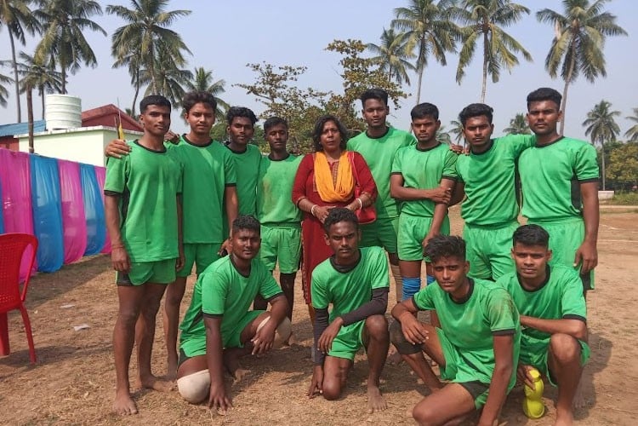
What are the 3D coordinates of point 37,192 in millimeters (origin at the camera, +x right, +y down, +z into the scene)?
(-4967, -352, 8555)

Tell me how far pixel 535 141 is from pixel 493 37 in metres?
28.5

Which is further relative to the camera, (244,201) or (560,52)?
(560,52)

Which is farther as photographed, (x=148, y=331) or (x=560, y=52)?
(x=560, y=52)

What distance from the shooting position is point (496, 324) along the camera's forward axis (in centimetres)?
271

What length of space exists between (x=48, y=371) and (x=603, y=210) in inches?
1141

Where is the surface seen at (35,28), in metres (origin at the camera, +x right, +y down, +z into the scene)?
(-18.01, -11.69, 30.83)

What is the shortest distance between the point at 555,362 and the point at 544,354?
0.78 feet

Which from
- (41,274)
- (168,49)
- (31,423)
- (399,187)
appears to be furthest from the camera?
(168,49)

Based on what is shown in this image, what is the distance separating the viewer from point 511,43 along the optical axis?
96.1 feet

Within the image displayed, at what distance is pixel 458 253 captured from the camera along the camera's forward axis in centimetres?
280

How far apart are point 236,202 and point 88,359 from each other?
6.25 feet

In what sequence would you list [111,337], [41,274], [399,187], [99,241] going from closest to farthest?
[399,187] < [111,337] < [41,274] < [99,241]

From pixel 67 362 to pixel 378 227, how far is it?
2.90 meters

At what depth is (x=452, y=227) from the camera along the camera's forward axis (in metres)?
15.3

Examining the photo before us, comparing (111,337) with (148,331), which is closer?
(148,331)

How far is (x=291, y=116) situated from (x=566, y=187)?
1903 cm

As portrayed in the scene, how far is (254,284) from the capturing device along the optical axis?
358cm

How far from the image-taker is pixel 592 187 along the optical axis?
10.6ft

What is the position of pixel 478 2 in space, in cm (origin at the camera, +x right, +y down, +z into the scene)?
(982, -1296, 2991)

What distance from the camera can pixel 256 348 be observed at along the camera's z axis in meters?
3.31

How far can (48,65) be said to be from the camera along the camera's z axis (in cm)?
3403

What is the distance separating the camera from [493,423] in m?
2.69
